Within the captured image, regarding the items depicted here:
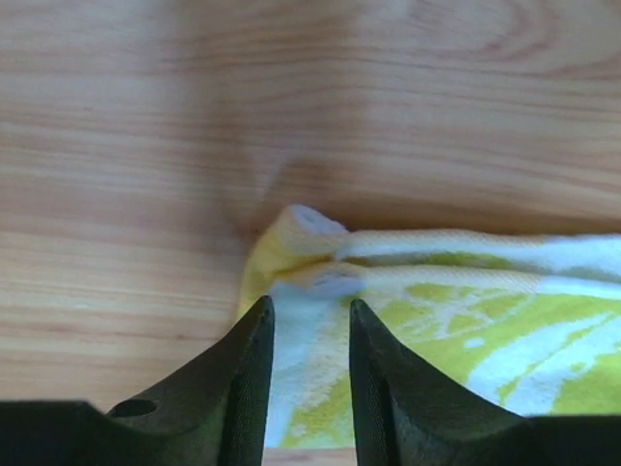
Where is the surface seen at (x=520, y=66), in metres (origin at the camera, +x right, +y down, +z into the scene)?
(0.042, -0.033, 0.102)

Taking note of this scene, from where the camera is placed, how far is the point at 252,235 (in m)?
0.135

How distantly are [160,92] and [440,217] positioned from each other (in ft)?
0.251

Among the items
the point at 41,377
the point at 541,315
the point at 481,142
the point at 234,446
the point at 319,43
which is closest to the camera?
the point at 234,446

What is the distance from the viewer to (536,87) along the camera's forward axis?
10.6cm

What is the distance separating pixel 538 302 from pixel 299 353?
78mm

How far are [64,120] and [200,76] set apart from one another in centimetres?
2.9

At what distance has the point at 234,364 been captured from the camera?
0.309 ft

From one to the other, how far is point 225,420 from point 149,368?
133 mm

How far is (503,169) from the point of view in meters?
0.124

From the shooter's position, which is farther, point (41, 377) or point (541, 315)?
point (41, 377)

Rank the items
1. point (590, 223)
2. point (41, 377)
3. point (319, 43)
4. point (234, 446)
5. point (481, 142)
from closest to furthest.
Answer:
point (234, 446), point (319, 43), point (481, 142), point (590, 223), point (41, 377)

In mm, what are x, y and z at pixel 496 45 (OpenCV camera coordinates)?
(36, -36, 98)

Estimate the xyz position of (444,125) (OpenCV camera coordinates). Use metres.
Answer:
(0.029, -0.023, 0.112)

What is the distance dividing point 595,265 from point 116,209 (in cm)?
13.5

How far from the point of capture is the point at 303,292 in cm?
14.3

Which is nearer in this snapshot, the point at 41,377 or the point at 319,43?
the point at 319,43

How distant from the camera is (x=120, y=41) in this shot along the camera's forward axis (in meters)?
0.091

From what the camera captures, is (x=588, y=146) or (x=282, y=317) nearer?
(x=588, y=146)

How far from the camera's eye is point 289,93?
0.102m

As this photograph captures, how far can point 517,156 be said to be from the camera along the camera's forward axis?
121 millimetres

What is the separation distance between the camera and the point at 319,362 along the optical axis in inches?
6.74
